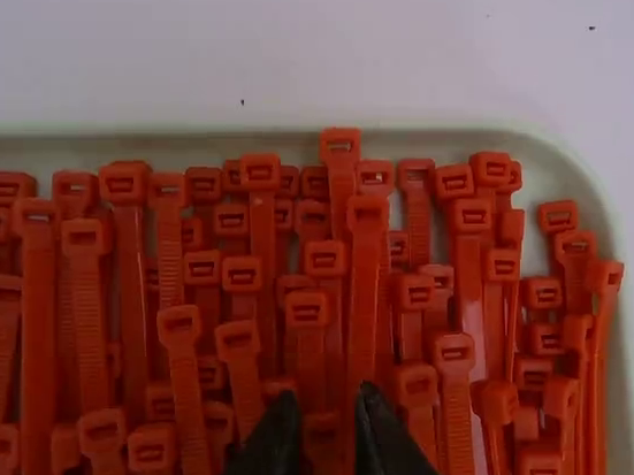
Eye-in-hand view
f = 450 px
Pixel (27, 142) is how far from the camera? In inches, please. 4.2 inches
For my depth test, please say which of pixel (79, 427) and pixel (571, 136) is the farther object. pixel (571, 136)
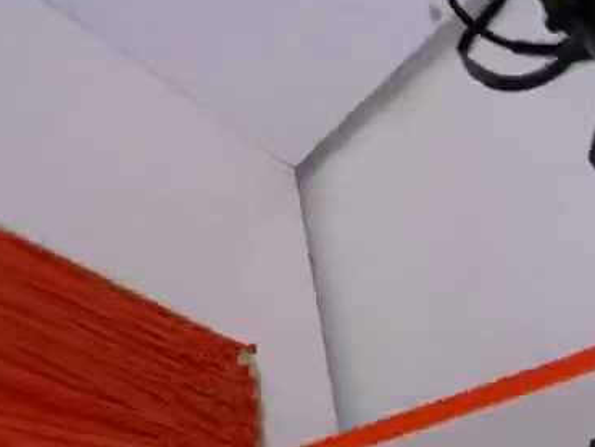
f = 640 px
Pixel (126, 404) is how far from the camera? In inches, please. 18.2 inches
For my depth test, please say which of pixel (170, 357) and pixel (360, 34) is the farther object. pixel (360, 34)
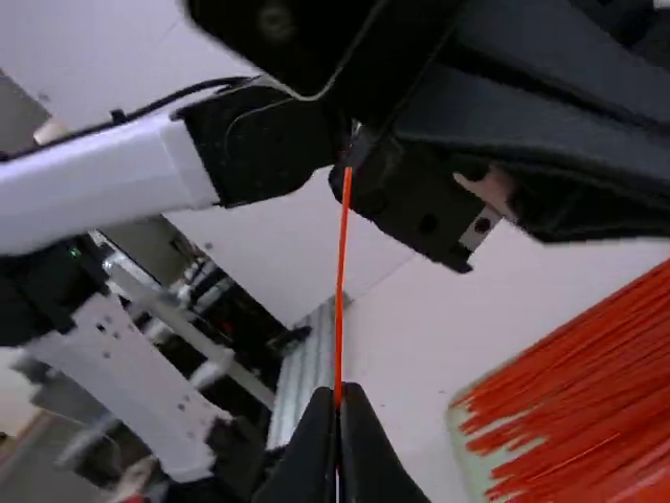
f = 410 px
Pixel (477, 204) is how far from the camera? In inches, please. 5.5 inches
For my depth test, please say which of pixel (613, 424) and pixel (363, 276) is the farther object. pixel (363, 276)
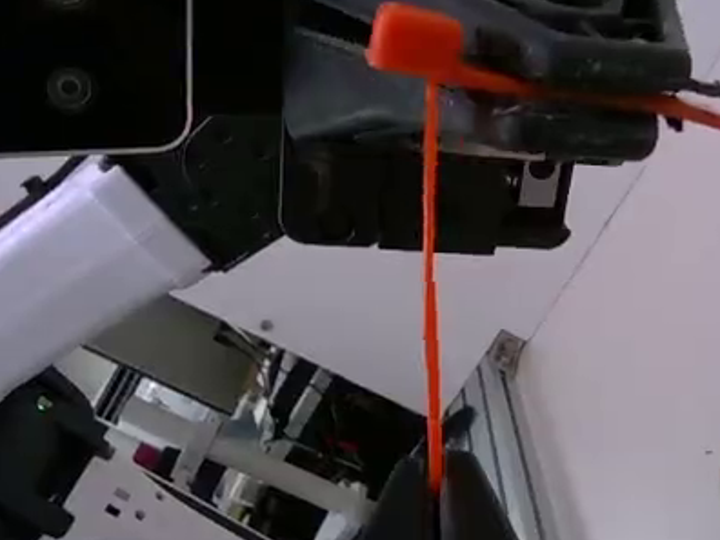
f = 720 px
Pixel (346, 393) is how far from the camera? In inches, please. 76.3 inches
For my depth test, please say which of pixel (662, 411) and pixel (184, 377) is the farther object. pixel (184, 377)
